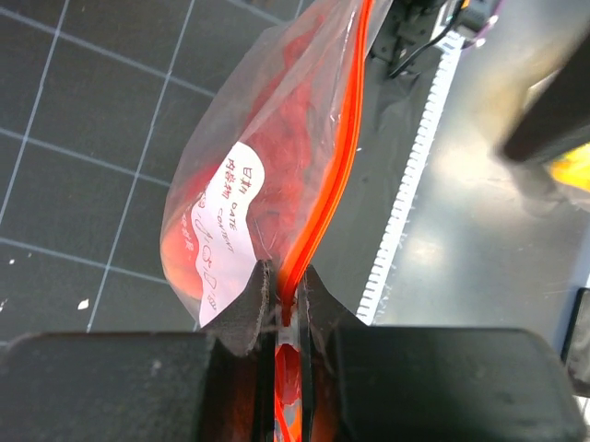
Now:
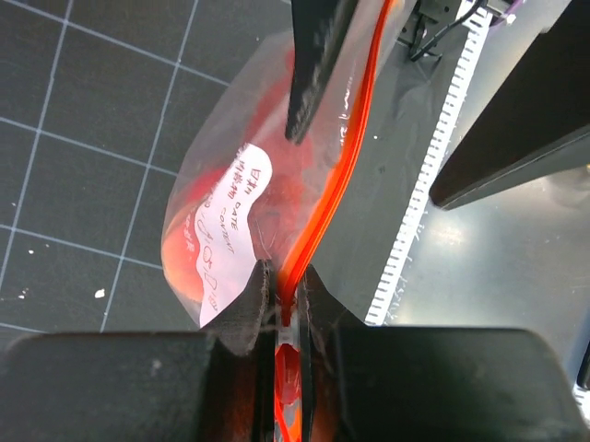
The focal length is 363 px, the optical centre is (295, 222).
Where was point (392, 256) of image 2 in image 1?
[376, 264]
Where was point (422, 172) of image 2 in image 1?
[403, 183]
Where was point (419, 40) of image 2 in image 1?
[398, 58]
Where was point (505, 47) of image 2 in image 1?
[476, 68]
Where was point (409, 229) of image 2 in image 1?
[392, 238]
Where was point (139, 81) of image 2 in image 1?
[130, 91]
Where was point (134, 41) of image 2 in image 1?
[125, 53]
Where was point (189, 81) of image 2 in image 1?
[179, 93]
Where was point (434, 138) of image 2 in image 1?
[413, 151]
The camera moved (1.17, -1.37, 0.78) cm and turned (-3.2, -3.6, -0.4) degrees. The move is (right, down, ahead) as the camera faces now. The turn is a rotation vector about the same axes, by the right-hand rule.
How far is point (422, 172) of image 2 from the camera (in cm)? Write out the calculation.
In image 1: (403, 183)
Lens distortion: small
Corrected for the turn = (403, 183) rotated by (3.2, 3.6, 0.4) degrees = (430, 162)
Parallax in y = 162 - 172 = -10 px
Pixels from centre = 162 - 222 = -60 px
Depth = (focal length * move down - pixels from centre * move ahead) / parallax = (363 * (-1.37) - (-60) * 0.78) / (-10) = (-497.31 - (-46.8)) / (-10) = -450.51 / (-10) = 45.1 cm
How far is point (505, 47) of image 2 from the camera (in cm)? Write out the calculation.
In image 1: (476, 68)
Lens distortion: small
Corrected for the turn = (476, 68) rotated by (3.2, 3.6, 0.4) degrees = (512, 39)
Parallax in y = 39 - 47 = -8 px, too small to triangulate
Depth ~ 43.6 cm
